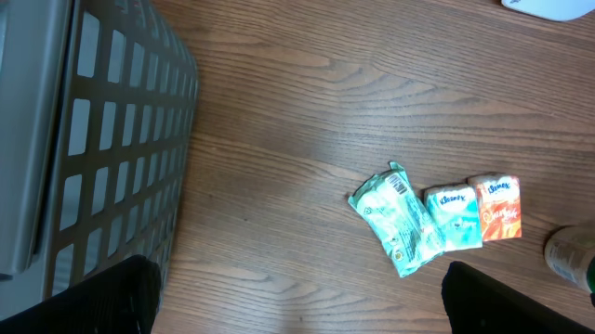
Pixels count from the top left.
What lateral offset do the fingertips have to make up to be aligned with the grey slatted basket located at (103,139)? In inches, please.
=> 4.0 inches left.
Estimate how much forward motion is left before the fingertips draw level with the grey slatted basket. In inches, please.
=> 3.0 inches.
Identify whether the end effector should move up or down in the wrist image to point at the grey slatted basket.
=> Up.
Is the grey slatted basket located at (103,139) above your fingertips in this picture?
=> Yes.
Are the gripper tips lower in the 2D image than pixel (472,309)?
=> No.
